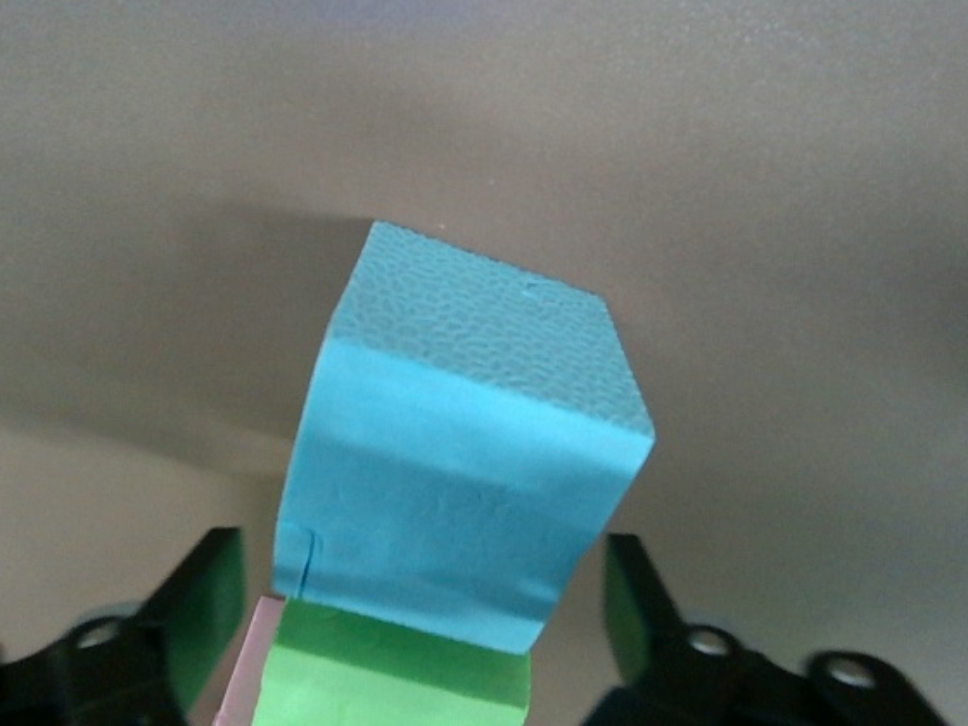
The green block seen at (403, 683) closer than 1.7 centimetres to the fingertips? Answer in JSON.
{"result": false}
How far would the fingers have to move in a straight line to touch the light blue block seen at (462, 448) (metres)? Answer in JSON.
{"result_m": 0.067}
